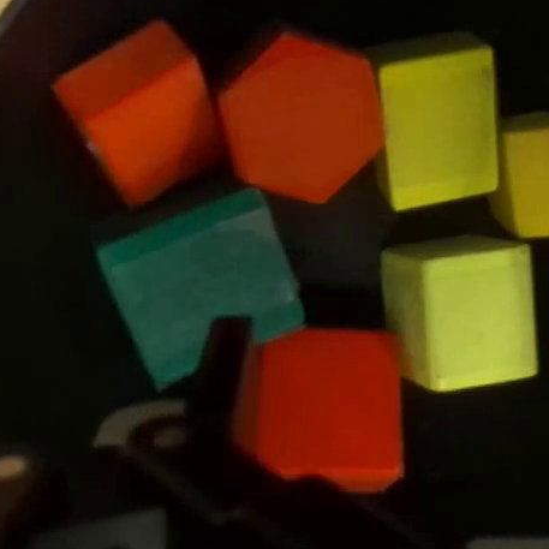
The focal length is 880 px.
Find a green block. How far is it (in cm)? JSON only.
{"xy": [197, 269], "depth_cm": 20.3}
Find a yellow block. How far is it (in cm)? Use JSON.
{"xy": [544, 203], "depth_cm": 21.6}
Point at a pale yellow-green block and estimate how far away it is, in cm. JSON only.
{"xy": [459, 299], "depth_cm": 21.7}
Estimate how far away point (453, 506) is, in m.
0.229
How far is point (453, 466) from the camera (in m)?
0.238
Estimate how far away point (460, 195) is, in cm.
21.4
